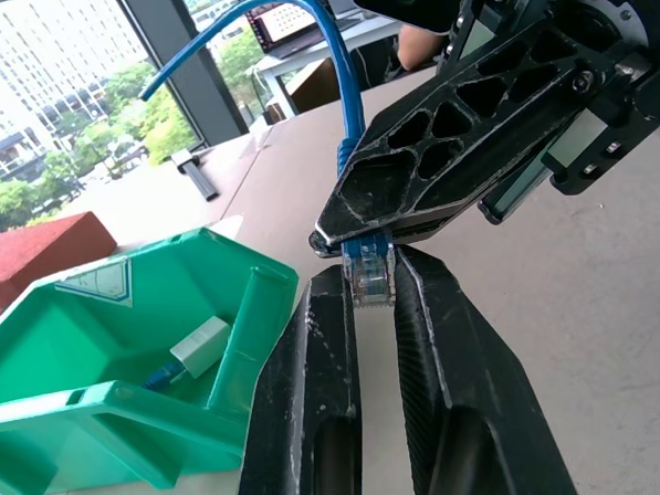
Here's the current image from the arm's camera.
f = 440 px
Which has the larger distance to the camera, the point at (421,157) or the greyish-white block at pixel (200,346)?
=> the greyish-white block at pixel (200,346)
i need the depth for the point at (534,293)
No need to be exact.
=> 23 centimetres
Camera distance of the point at (609,125)? No need to be exact.
=> 10 centimetres
